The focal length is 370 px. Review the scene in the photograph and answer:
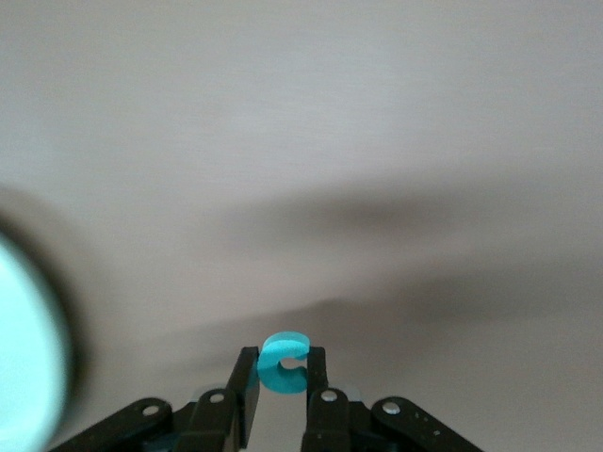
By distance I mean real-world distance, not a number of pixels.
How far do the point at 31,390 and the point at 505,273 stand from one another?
299mm

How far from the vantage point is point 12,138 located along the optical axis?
0.716 feet

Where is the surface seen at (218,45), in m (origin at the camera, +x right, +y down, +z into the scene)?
(-0.047, -0.100, 0.197)

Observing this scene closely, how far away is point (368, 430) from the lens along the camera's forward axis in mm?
107

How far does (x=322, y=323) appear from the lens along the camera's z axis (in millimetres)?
221

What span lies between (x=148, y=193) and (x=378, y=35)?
6.13 inches

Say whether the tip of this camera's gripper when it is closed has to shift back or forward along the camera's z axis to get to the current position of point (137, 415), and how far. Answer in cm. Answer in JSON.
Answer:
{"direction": "back", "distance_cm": 5.9}

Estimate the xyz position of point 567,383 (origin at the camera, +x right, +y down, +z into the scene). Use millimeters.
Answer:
(154, 90, 212)

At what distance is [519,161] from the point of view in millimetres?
193

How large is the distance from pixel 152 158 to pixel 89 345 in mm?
132

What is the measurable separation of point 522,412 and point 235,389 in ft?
0.623

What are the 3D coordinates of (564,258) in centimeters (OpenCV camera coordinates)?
(14.4, 1.6, 19.9)

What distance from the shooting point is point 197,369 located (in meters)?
0.235

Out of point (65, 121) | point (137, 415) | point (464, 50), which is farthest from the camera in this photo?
point (65, 121)

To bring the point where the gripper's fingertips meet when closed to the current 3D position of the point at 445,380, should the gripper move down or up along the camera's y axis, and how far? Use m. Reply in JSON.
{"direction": "down", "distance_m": 0.029}

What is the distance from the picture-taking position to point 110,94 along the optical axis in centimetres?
20.8

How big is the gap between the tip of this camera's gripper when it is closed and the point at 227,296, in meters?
0.073

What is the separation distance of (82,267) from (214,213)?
3.74 inches

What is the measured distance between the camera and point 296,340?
0.506ft

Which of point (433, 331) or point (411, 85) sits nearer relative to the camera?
point (411, 85)

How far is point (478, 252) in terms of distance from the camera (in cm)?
20.4

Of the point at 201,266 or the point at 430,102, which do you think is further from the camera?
the point at 201,266

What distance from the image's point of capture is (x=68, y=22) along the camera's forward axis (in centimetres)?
20.2

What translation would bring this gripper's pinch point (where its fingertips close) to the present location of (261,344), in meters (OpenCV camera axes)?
(-0.016, 0.009, 0.063)

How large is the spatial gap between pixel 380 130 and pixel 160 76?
0.125 metres

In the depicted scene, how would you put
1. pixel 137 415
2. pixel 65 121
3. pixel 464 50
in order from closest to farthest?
pixel 137 415 < pixel 464 50 < pixel 65 121

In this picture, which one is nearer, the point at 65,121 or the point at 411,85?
the point at 411,85
